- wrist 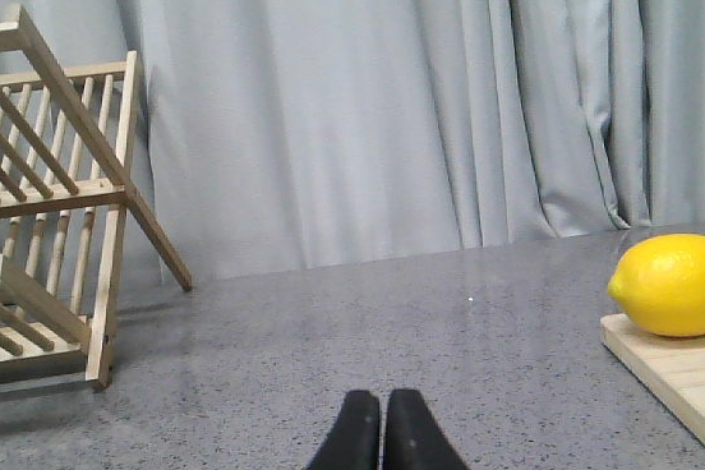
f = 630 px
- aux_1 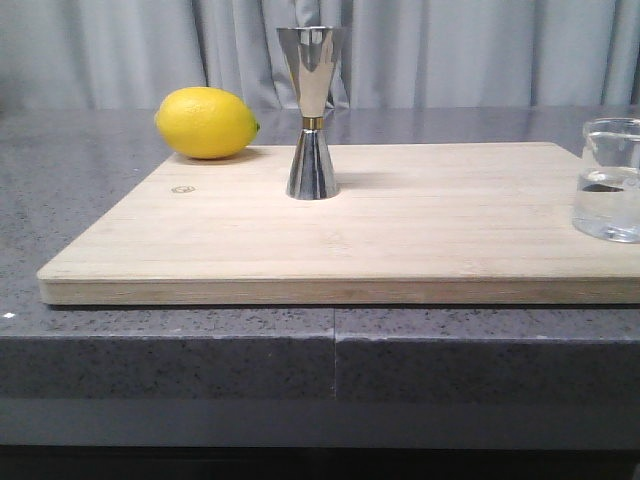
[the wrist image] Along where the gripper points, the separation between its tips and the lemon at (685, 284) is 24.2 cm.
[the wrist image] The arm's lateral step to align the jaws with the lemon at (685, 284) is 18.0 cm right.
